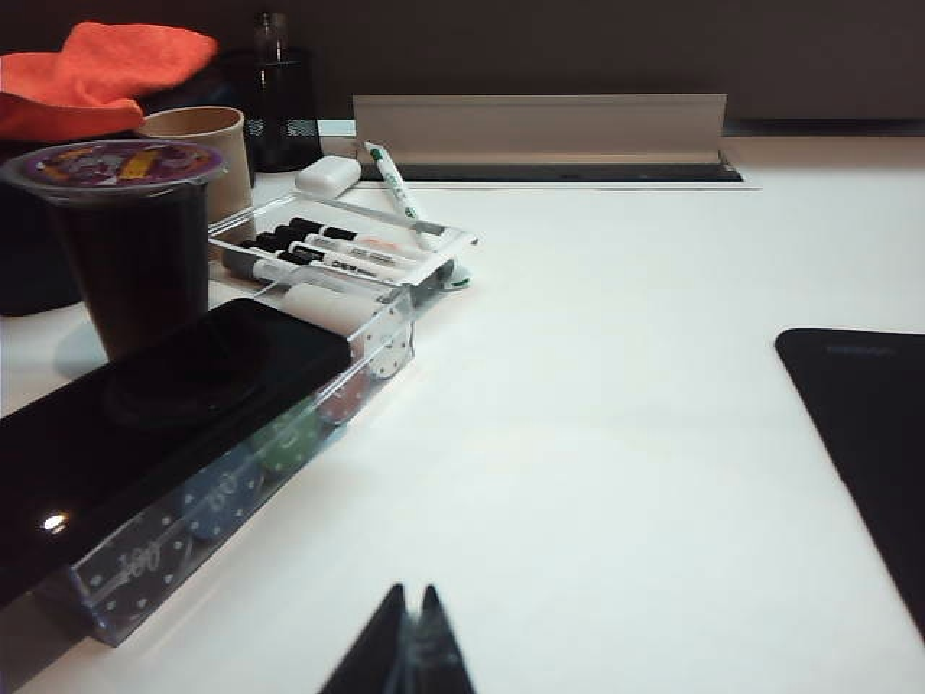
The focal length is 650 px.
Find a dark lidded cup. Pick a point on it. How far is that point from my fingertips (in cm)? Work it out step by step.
Where the fingertips would meet: pixel (410, 611), depth ≈ 9.5 cm
Dark lidded cup: pixel (132, 246), depth ≈ 29.4 cm
Forward = object depth - fingertip depth = 29.4 - 9.5 = 19.9 cm
Right of the fingertips ≈ -14.3 cm
Down from the fingertips ≈ -8.3 cm
Total distance = √(forward² + right² + down²) = √(19.9² + (-14.3)² + (-8.3)²) = 25.9 cm
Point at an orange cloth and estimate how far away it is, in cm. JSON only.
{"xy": [117, 65], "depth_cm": 51.9}
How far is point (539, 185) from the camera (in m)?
0.592
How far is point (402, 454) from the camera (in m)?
0.306
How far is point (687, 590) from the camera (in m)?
0.244
